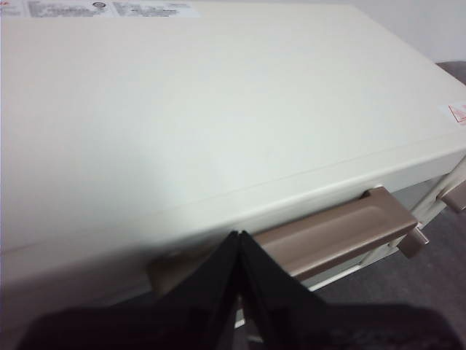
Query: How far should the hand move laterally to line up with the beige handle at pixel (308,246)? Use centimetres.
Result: 3 cm to the right
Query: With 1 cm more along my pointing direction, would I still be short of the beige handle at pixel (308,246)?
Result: Yep
